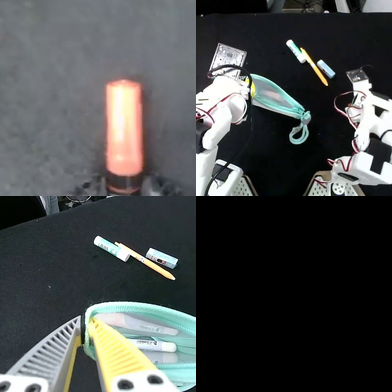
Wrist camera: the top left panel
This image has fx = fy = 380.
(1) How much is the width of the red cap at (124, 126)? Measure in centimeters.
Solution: ~1cm.
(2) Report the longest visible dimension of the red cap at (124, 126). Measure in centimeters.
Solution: ~3cm.
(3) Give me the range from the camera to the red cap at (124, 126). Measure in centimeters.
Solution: ~10cm.
